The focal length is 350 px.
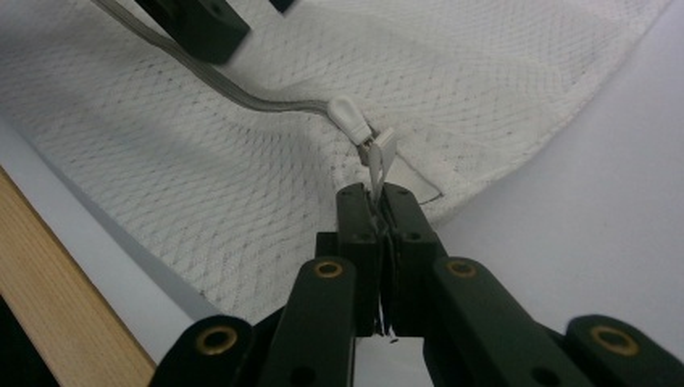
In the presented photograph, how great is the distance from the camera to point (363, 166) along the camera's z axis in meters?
0.122

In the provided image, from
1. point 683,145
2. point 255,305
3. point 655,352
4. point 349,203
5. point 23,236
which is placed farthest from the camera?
point 683,145

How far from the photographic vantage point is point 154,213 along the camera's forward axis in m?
0.163

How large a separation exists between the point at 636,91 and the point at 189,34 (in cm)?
26.6

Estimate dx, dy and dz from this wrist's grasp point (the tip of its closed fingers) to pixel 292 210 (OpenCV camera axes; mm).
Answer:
(-30, 1, 41)

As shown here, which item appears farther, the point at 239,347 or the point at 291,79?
the point at 291,79

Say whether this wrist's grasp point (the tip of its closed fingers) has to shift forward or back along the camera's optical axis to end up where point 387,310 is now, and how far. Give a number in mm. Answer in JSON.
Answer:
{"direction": "back", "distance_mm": 33}

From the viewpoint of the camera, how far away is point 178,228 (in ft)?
0.516

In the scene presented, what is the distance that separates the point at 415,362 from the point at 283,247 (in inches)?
2.82

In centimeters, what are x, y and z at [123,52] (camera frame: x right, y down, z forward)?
(-13.3, -8.6, 21.3)

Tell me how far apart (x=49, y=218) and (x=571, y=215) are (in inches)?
9.97

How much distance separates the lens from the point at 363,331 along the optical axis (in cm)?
7.6

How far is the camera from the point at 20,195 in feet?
0.561

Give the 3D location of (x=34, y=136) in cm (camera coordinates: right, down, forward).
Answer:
(-16.5, -3.1, 18.7)

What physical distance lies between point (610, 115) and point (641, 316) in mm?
120

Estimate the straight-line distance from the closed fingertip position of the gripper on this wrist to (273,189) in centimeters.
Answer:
6.5

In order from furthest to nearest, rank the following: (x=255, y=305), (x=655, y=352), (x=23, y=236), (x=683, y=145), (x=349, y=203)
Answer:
(x=683, y=145) > (x=23, y=236) > (x=255, y=305) > (x=349, y=203) > (x=655, y=352)

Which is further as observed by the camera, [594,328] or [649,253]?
[649,253]

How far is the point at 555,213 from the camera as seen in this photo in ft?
0.574

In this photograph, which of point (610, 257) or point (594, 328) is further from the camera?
point (610, 257)

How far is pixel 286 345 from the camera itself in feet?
0.167

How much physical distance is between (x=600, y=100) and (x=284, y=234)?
0.210 m

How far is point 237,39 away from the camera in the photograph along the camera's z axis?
0.167 m

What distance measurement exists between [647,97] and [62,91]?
355mm

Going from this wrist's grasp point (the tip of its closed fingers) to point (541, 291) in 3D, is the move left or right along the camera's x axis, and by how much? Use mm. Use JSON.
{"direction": "right", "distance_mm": 81}

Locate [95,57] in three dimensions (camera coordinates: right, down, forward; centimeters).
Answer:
(-15.0, -8.3, 21.2)

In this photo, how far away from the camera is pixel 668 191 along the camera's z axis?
0.183 meters
